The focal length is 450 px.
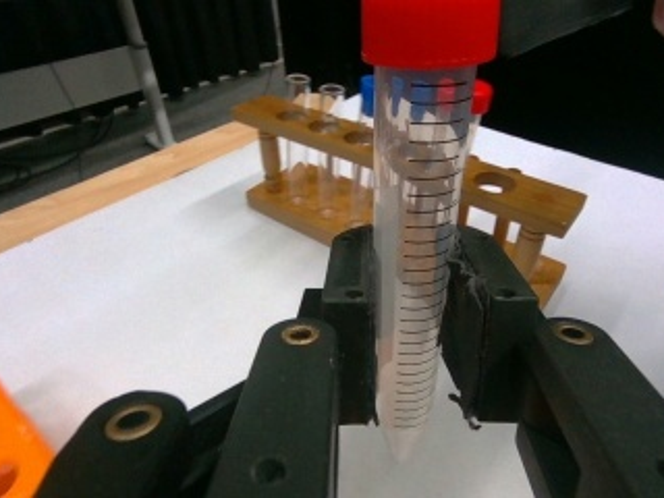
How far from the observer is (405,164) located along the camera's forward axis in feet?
0.23

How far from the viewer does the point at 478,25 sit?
0.06 metres

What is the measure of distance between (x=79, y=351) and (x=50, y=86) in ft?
5.09

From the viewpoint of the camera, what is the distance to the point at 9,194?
1.63 m

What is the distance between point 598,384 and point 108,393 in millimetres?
253

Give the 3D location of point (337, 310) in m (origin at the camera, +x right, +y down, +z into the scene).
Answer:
(0.001, 0.010, 0.077)

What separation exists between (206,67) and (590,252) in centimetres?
235.2

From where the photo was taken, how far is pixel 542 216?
0.21m

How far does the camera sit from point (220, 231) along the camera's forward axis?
0.36m

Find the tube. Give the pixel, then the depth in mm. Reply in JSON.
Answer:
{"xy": [422, 258], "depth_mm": 82}

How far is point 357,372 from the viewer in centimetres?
8.0

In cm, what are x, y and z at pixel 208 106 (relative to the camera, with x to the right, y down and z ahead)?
(-58.4, -68.0, 220.4)

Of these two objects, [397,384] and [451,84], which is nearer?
[451,84]

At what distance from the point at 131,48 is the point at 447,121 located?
180.1 centimetres

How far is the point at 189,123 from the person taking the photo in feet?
6.75

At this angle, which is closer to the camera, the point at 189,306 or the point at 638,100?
the point at 189,306

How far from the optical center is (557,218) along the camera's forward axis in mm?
211

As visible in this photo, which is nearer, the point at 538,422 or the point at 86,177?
the point at 538,422
